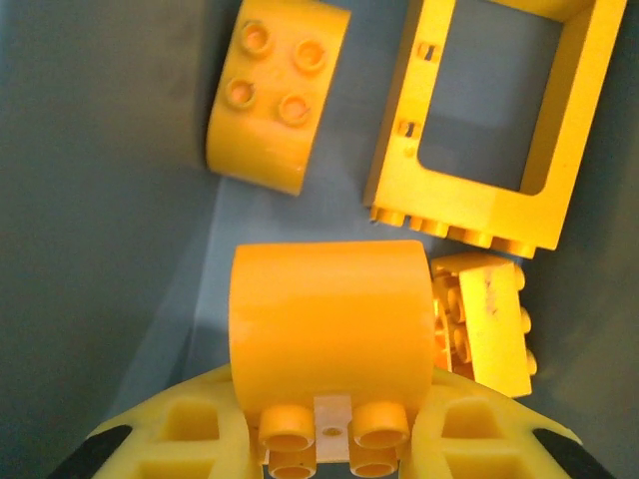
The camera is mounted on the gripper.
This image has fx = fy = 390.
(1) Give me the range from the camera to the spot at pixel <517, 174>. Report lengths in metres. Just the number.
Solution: 0.158
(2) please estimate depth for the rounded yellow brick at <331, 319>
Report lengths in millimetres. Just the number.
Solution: 62
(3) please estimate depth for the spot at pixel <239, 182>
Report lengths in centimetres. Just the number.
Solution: 15.3
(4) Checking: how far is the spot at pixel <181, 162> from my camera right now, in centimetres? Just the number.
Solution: 10.9
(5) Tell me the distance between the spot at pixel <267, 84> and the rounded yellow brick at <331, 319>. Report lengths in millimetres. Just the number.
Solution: 80
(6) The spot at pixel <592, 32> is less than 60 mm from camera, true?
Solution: No
